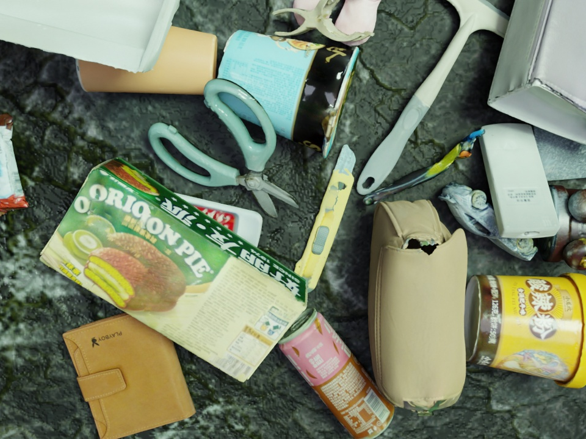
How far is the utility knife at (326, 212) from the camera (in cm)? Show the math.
Opposite edges: (353, 152), (305, 278)
Actual span across the view ≈ 14.7 cm
Apparent span = √((353 - 305)² + (278 - 152)²) = 135 px
Focal length ≈ 560 px
Distance from the camera = focal length × actual span / apparent span = 560 × 14.7 / 135 = 61.0 cm
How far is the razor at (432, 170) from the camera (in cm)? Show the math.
Opposite edges: (363, 204), (483, 133)
Actual span across the view ≈ 14.6 cm
Apparent span = √((483 - 363)² + (204 - 133)²) = 139 px
Distance from the camera = focal length × actual span / apparent span = 560 × 14.6 / 139 = 58.8 cm
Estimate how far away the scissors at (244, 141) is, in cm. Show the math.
Opposite edges: (204, 87), (297, 207)
Actual span across the view ≈ 15.4 cm
Apparent span = √((297 - 204)² + (207 - 87)²) = 152 px
Distance from the camera = focal length × actual span / apparent span = 560 × 15.4 / 152 = 56.7 cm
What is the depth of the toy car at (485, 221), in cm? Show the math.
Opposite edges: (448, 184), (526, 260)
Actual span across the view ≈ 11.7 cm
Apparent span = √((526 - 448)² + (260 - 184)²) = 109 px
Distance from the camera = focal length × actual span / apparent span = 560 × 11.7 / 109 = 60.1 cm
